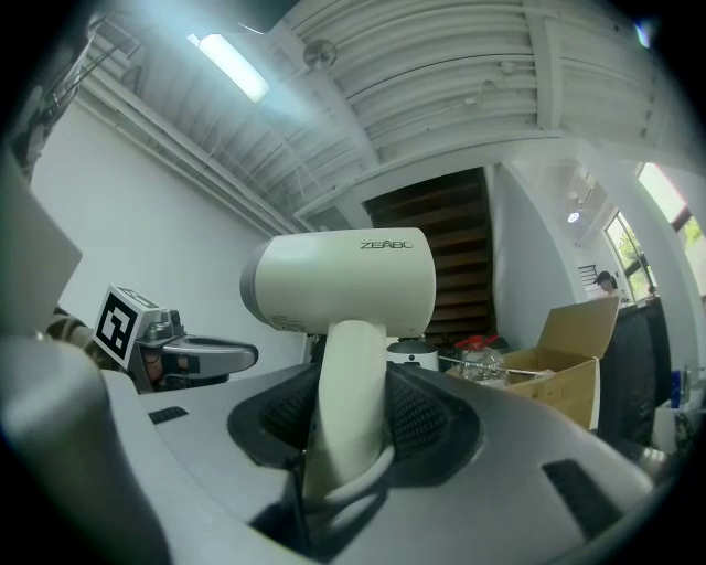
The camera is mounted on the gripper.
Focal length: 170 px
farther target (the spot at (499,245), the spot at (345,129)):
spot at (499,245)
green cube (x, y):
green cube not found
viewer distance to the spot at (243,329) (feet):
5.3
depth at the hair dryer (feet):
0.3
